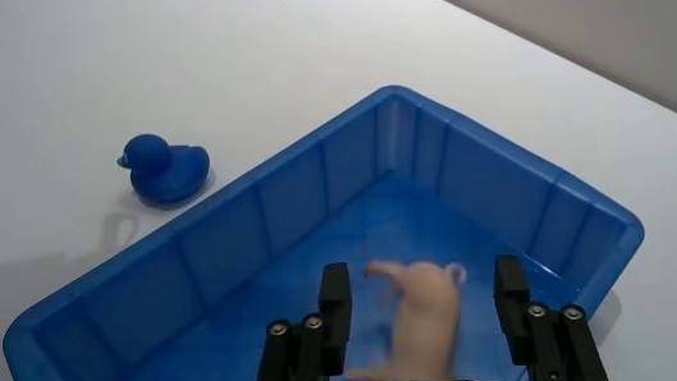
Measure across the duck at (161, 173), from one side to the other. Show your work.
Physical size ≈ 4.2 cm
Edges: (153, 204), (169, 145)
Size in pixels = sqrt((169 - 153)^2 + (204 - 145)^2) = 61 px
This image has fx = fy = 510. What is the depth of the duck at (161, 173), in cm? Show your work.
Distance from the camera = focal length * physical size / size in pixels = 510 * 4.2 / 61 = 35.1 cm
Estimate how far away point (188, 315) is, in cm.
26.9
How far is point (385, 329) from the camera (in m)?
0.283
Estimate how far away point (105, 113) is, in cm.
40.9
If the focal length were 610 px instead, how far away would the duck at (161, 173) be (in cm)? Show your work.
Distance from the camera = focal length * physical size / size in pixels = 610 * 4.2 / 61 = 42.0 cm
